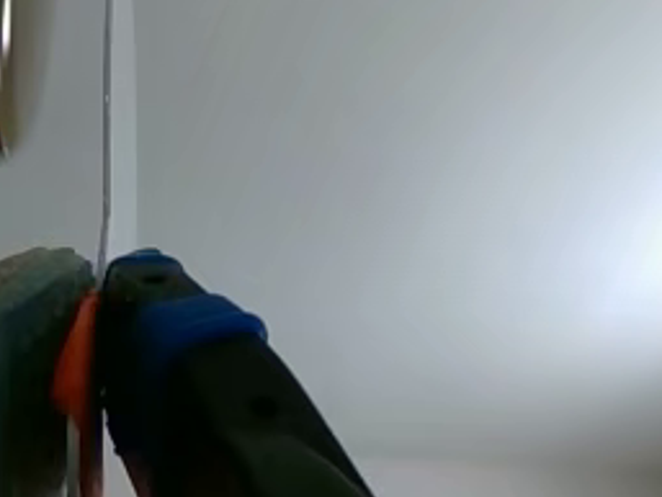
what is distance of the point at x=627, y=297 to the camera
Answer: Somewhere near 202.7 cm.
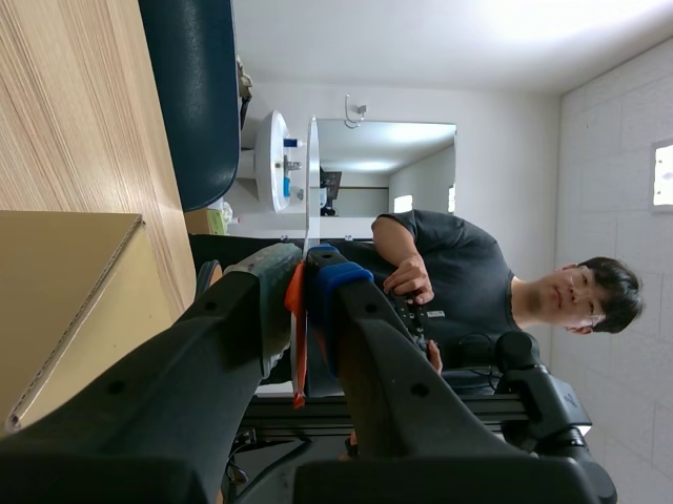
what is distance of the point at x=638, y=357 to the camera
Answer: Somewhere near 200.4 cm.
